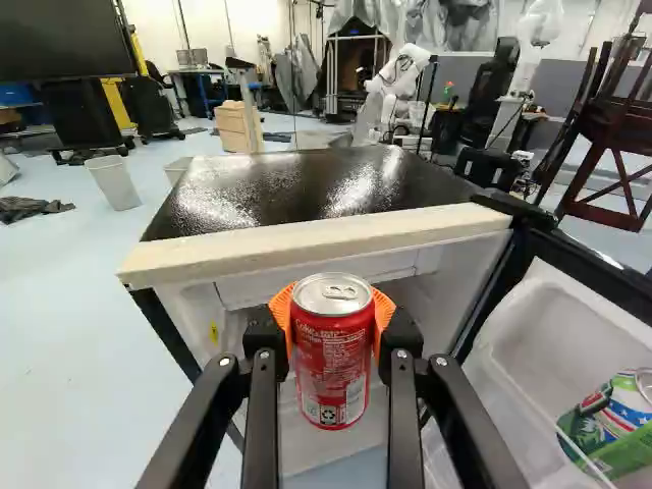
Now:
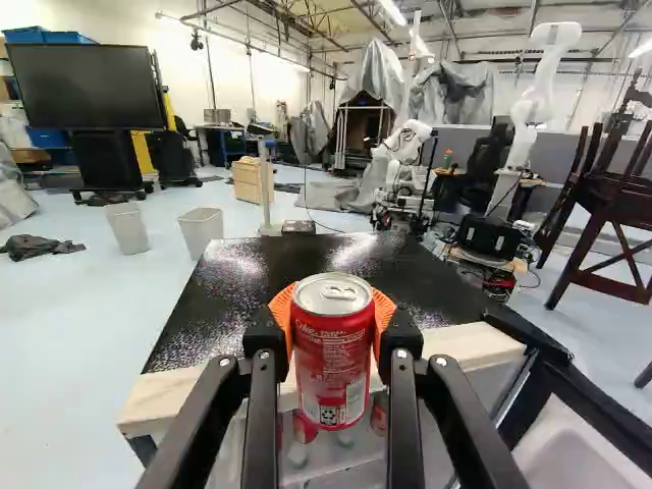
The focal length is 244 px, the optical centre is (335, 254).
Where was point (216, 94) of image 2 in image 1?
[188, 31]
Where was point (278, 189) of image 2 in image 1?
[267, 139]
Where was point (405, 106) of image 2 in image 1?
[402, 33]
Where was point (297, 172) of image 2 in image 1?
[287, 120]
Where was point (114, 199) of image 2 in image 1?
[95, 156]
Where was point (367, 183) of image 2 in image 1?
[361, 126]
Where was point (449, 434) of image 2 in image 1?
on the gripper
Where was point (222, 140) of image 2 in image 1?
[201, 86]
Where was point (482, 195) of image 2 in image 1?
[482, 130]
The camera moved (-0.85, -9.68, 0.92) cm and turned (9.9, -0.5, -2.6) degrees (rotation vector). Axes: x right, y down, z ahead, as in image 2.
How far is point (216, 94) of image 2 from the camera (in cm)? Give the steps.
Match in image 1: (188, 31)
Lens distortion: too large to triangulate
Depth by eye: about 625.4 cm
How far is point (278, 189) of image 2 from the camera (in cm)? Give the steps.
Match in image 1: (267, 139)
Lens distortion: small
Without the rotation = (267, 139) rotated by (-9.9, 0.5, 2.6) degrees = (278, 185)
Disparity in y = 185 - 189 = -4 px, too small to triangulate
Depth by eye: about 454.5 cm
